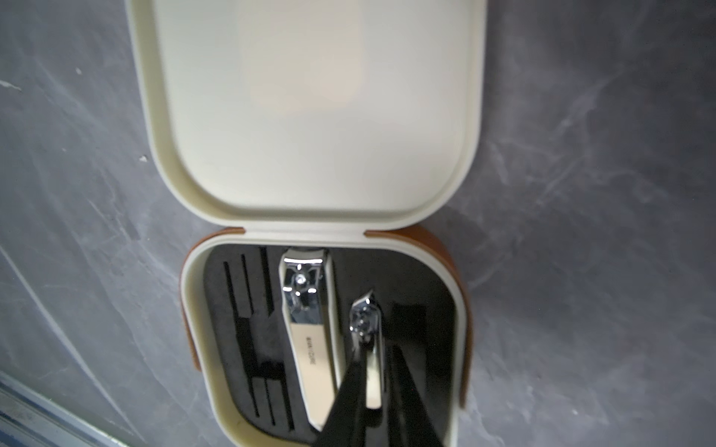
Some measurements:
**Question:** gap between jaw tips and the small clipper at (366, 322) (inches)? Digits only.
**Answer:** 0.6

